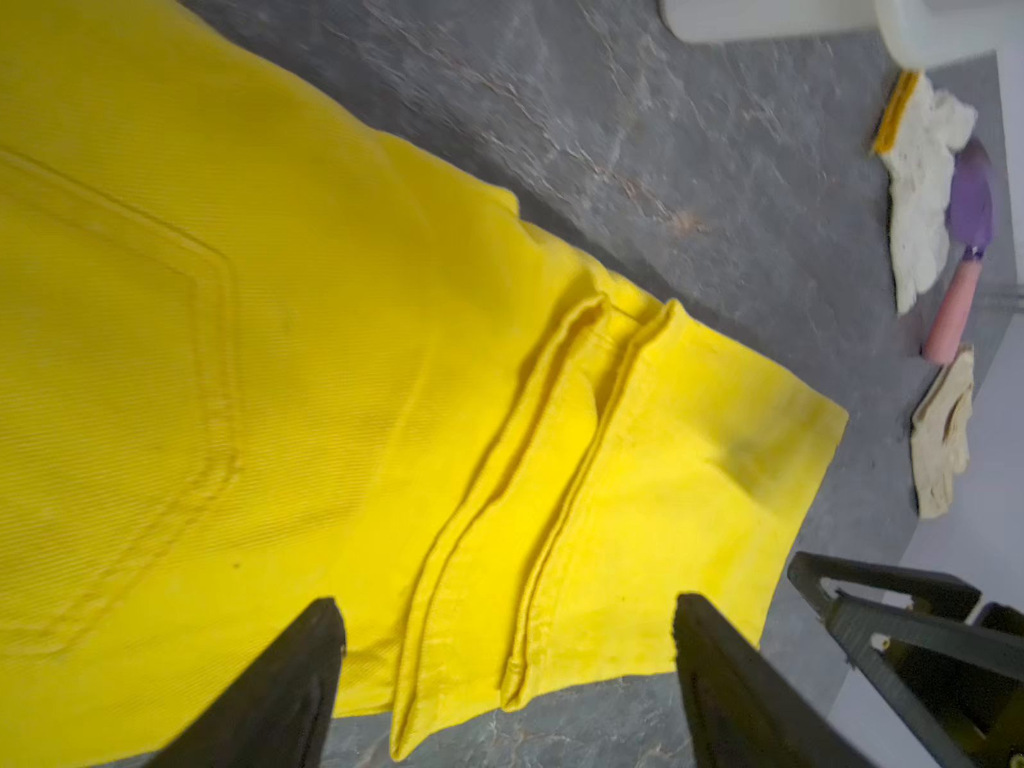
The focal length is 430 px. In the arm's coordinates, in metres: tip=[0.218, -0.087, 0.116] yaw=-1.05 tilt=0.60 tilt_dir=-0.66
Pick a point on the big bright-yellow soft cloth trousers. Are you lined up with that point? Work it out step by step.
Big bright-yellow soft cloth trousers: at (251, 374)
Where the gripper would land if lowered vertically: (377, 470)
Offset right in the image ~ -0.038 m
Offset up in the image ~ 0.040 m
Image right, in the arm's axes = (cos(yaw), sin(yaw)) = (cos(-1.05), sin(-1.05)) = (0.498, -0.867)
Image up, in the arm's axes = (-sin(yaw), cos(yaw)) = (0.867, 0.498)
Move = offset right * image right + offset up * image up = -0.038 * (0.498, -0.867) + 0.040 * (0.867, 0.498) = (0.016, 0.053) m
New position = tip + move = (0.218, -0.087) + (0.016, 0.053) = (0.234, -0.034) m
Distance to move = sqrt(0.016**2 + 0.053**2) = 0.055 m
Lined up (within 0.02 m)? 0.055 >= 0.02, so no
